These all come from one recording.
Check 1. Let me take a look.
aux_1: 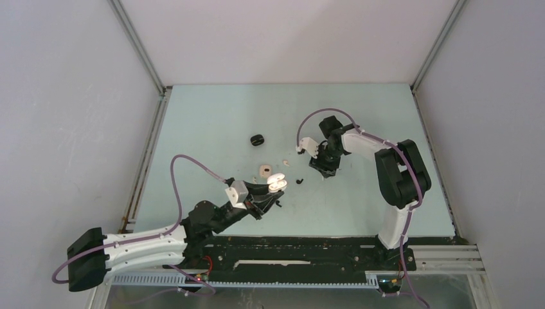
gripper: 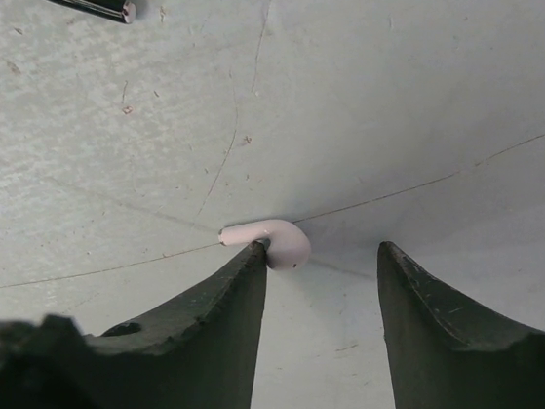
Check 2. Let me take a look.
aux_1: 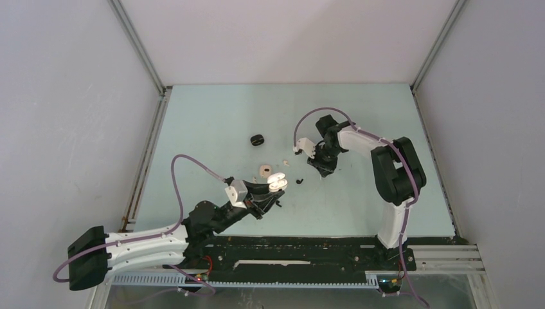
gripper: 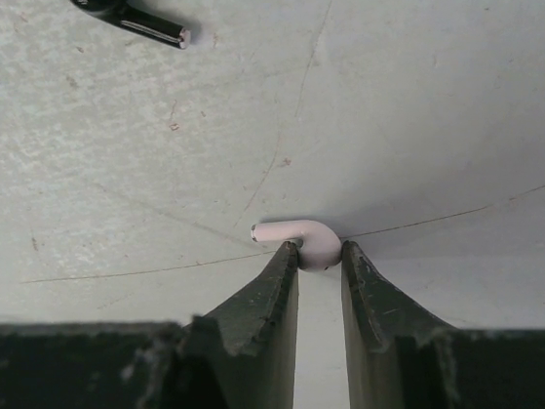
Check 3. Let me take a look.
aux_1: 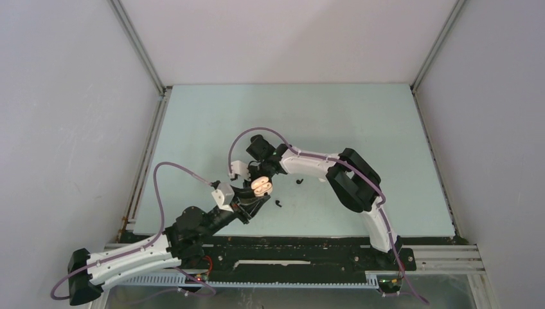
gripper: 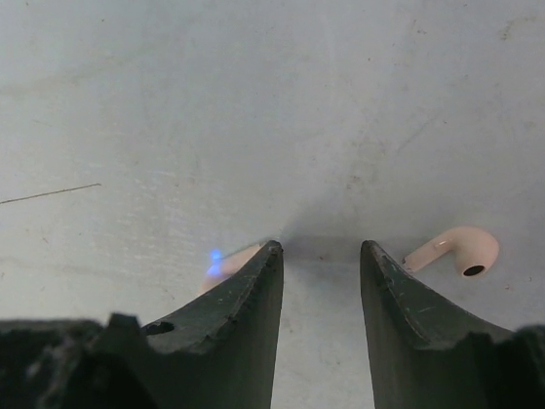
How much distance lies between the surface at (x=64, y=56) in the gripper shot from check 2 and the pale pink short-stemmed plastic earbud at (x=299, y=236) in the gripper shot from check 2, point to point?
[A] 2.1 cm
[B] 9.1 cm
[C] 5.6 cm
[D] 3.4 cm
B
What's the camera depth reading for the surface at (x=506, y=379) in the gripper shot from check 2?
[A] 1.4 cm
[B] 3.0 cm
B
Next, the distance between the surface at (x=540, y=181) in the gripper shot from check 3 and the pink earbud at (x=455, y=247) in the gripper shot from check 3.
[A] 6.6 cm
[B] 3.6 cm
B
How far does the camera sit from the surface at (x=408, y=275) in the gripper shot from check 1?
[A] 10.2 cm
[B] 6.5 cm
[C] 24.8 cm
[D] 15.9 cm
A
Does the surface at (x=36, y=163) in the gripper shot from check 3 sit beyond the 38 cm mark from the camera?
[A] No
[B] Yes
A
